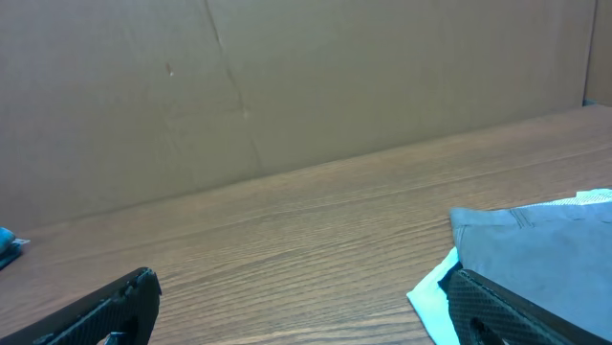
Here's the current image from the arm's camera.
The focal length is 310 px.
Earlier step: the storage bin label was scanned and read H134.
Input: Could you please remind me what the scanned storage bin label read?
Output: H134
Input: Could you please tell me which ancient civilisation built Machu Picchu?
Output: The Inca
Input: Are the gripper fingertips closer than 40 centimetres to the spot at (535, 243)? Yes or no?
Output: yes
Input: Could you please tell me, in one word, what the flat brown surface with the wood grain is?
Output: Table
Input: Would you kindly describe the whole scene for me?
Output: A wood-grain table stands against a plain grey panel. Some grey-blue fabric lies at the right with paler fabric showing from under it, and part of a blue item is visible at the left edge. Two dark gripper fingers reach in from the lower corners.
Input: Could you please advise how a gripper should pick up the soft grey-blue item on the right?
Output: Pinch an edge and lift gently.
